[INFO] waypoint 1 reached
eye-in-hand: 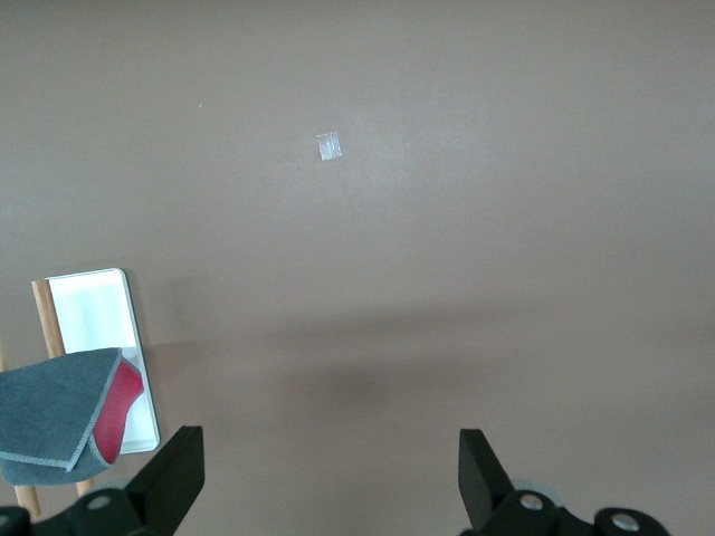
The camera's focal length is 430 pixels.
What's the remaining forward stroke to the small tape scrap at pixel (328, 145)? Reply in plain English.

Close to 36.2 centimeters.

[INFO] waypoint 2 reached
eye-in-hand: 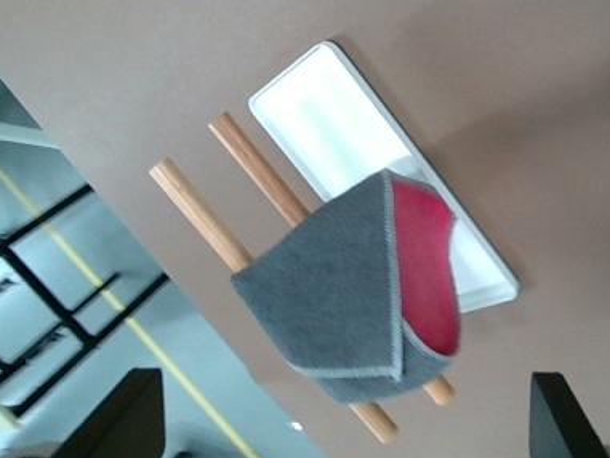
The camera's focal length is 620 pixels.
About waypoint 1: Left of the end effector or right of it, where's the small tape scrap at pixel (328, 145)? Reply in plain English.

Left.

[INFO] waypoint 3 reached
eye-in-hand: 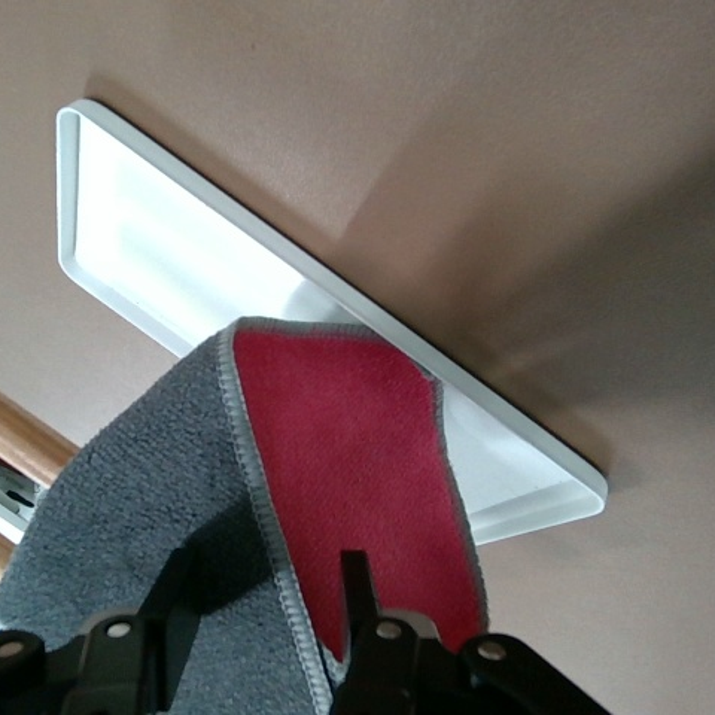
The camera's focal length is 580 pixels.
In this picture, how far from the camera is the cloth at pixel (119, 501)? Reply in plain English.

I'd estimate 15.6 centimeters.

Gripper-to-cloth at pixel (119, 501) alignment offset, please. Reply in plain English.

Needs 4.0 centimeters to the left and 2.6 centimeters up to point at the cloth at pixel (119, 501).

